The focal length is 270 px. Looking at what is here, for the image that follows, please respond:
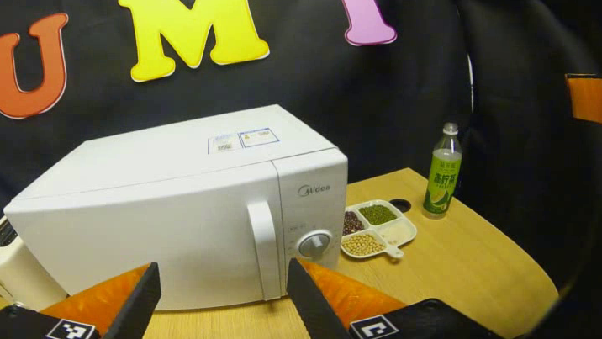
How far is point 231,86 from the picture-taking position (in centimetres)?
60.1

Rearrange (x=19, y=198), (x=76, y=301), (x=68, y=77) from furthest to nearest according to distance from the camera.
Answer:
(x=68, y=77) → (x=19, y=198) → (x=76, y=301)

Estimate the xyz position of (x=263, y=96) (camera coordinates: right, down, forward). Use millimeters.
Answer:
(-88, -206, 639)

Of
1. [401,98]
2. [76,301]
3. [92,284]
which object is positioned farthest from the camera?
[401,98]

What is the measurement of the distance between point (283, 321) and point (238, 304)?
0.069 metres

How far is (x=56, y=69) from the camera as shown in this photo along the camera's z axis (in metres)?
0.388

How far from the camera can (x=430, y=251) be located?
409mm

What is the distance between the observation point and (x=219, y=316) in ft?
1.033

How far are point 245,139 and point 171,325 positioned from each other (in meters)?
0.313

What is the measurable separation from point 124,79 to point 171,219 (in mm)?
486

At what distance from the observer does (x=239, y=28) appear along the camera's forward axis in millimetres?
553

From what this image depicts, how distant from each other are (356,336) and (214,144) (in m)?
0.282

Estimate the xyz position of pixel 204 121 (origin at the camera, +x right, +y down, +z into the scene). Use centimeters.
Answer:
(-16.0, -9.2, 42.2)

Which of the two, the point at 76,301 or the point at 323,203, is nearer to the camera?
the point at 76,301

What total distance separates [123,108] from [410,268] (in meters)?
0.696

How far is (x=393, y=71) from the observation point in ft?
2.288

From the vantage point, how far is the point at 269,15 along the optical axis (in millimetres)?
566

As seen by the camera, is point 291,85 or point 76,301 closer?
point 76,301

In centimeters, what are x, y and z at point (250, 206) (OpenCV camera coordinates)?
(-4.5, 3.8, 23.6)

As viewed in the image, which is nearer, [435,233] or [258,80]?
[435,233]

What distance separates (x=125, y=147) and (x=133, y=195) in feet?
0.574

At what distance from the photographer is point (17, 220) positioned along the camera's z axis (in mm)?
165

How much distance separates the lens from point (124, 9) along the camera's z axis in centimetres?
41.9
